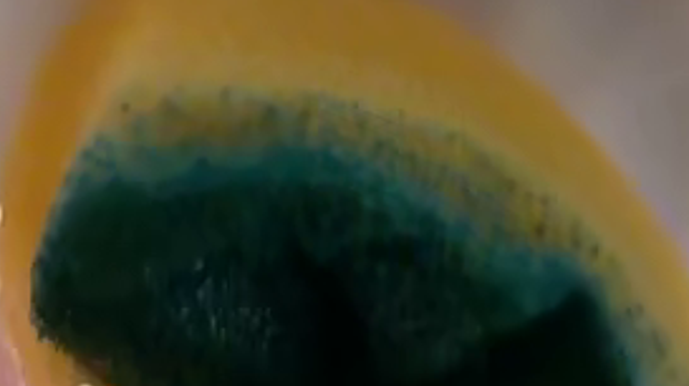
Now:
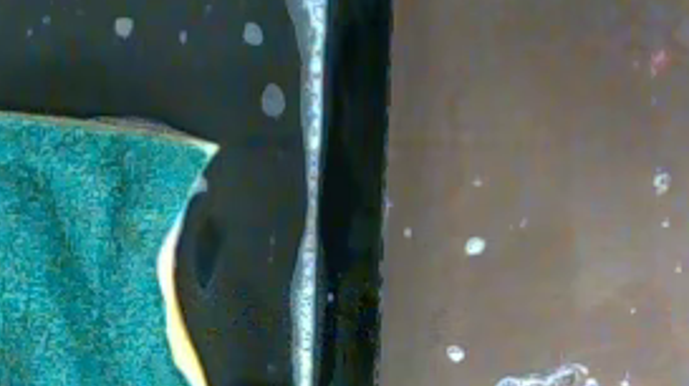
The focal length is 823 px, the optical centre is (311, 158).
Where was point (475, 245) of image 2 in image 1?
out of view
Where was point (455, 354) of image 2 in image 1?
out of view
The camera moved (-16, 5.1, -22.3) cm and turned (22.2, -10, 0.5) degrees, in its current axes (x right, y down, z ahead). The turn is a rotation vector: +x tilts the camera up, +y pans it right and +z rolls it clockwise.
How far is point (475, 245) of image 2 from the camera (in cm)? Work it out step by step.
In image 1: out of view, so can't triangulate
Depth: about 26.8 cm
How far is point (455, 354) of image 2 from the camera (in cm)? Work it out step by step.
In image 1: out of view, so can't triangulate
Depth: about 26.6 cm
